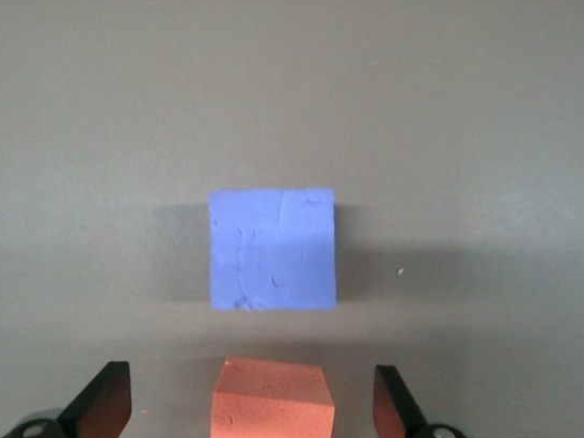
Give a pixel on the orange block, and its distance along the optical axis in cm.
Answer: 269,425, 19 centimeters
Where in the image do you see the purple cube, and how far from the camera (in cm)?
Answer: 273,249, 20 centimeters
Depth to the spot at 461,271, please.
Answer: 26 centimeters
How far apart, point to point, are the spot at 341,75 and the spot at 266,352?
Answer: 18 centimeters
